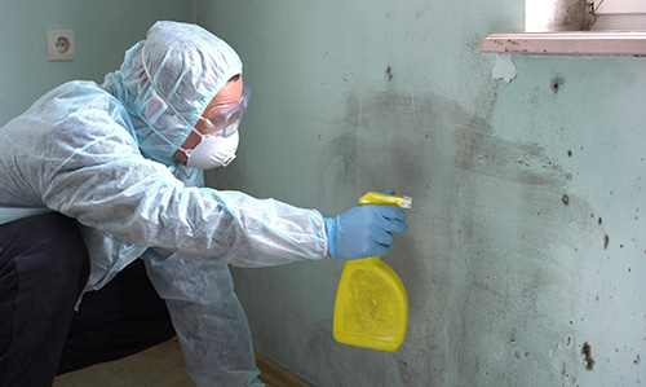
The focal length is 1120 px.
What's the front-to-back distance from the yellow spray bottle at [372, 297] to the surface at [257, 291], relative to the camera? Round it. Spell it out.
two feet
Find the depth of the protective suit hood. Round it. Spell it out.
six feet
What distance separates the blue latex glove from the camera? Round it. Spell it out.
six feet
the depth at the surface at [159, 82]? Round it. Spell it out.
six feet
